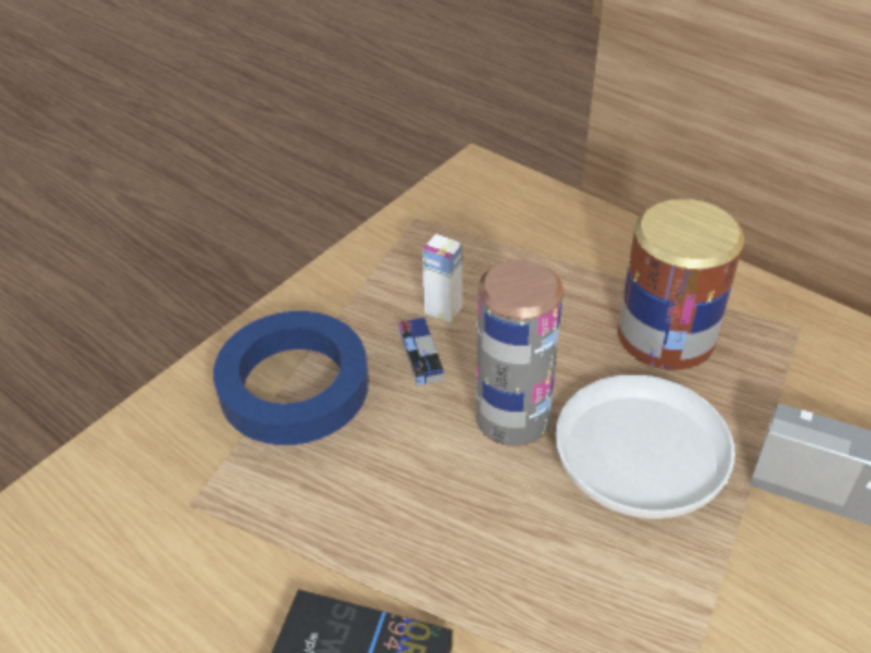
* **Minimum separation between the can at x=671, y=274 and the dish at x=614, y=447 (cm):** 2
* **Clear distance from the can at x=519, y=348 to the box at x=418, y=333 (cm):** 4
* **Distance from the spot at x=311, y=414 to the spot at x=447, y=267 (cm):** 15
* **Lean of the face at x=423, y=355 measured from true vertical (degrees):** 89
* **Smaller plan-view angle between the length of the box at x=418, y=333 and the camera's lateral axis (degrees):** 75
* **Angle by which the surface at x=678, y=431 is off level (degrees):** 0
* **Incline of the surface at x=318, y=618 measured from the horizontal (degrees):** 0
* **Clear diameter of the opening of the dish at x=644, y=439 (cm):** 11
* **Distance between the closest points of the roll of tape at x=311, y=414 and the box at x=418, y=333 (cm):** 3
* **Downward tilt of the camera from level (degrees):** 45
